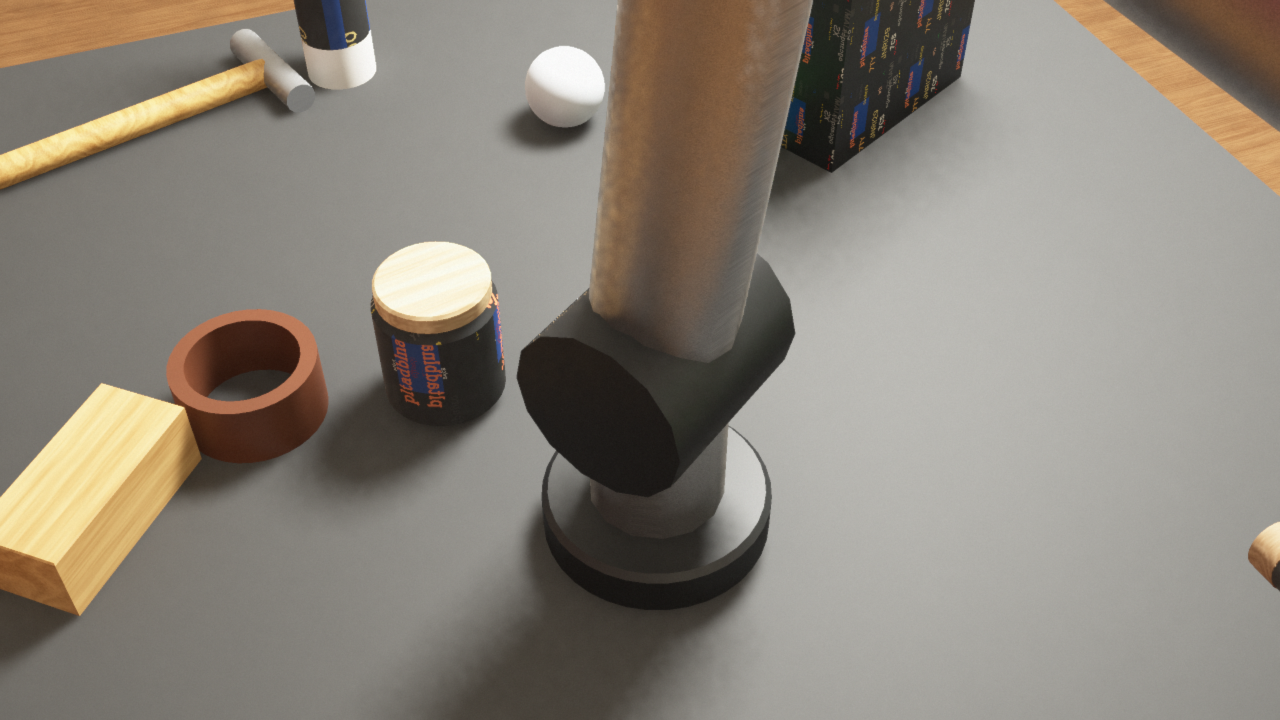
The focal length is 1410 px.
Depth reading at the block at (92, 496)?
(1) 0.59 metres
(2) 0.42 metres
(3) 0.84 metres
3
Depth of the spot at pixel (26, 169) from the viewer?
(1) 1.13 metres
(2) 0.38 metres
(3) 0.66 metres
1
How far off is the spot at pixel (650, 413) from the spot at pixel (891, 16)?
(1) 1.10 metres
(2) 0.51 metres
2
What's the distance between the block at (92, 496) and the hammer at (165, 110)?
(1) 0.45 metres
(2) 0.30 metres
(3) 0.20 metres
1
Measured from the camera, is the spot at pixel (650, 413) farther than the jar at (438, 333)?
(1) Yes
(2) No
2
From this vantage point, how far off is the hammer at (165, 110)?
(1) 2.59 metres
(2) 0.54 metres
(3) 0.24 metres
(4) 1.18 metres
4
does the spot at pixel (891, 16) sit further than 0.5 metres away from the lens
(1) No
(2) Yes
2
